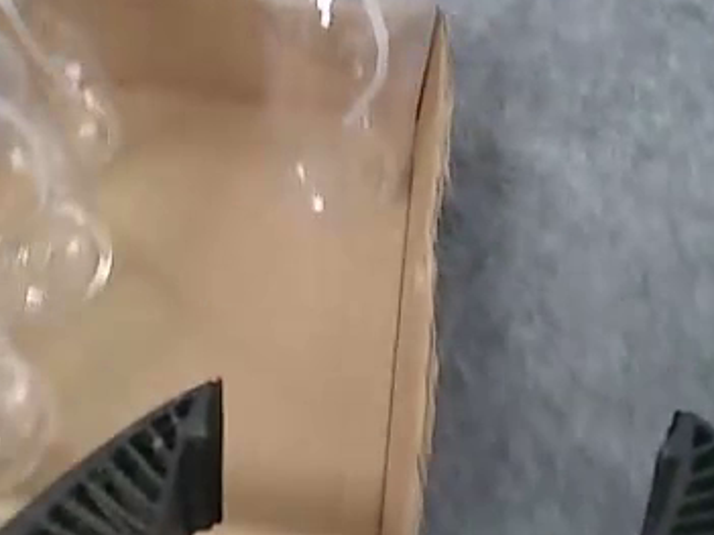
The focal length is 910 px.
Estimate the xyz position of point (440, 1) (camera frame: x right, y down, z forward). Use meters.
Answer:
(0.030, -0.095, 0.325)

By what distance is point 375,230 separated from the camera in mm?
283

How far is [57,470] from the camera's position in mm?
248

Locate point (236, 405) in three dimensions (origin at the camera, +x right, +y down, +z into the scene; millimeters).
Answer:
(-34, 39, 258)

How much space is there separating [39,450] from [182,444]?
0.487ft

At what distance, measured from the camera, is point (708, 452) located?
4.34 inches

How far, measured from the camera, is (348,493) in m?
0.249

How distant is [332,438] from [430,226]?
66 millimetres

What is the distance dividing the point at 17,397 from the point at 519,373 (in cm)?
13.9

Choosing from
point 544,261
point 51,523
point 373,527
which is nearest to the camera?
point 51,523

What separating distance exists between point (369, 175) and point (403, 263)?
0.028 metres

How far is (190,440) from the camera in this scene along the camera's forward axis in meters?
0.115

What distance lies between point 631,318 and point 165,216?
5.70 inches

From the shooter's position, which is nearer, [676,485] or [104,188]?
[676,485]

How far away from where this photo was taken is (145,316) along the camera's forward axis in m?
0.268

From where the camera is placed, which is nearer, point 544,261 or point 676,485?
point 676,485

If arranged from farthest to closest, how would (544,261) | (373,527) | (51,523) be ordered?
(544,261), (373,527), (51,523)

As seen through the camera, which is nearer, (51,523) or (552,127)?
(51,523)

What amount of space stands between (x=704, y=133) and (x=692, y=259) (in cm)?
4.7

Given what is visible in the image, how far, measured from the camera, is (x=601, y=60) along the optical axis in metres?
0.316

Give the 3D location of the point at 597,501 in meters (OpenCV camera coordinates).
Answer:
(0.065, 0.064, 0.255)

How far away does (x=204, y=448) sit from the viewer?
0.382 feet

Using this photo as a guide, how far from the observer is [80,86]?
27.2 cm
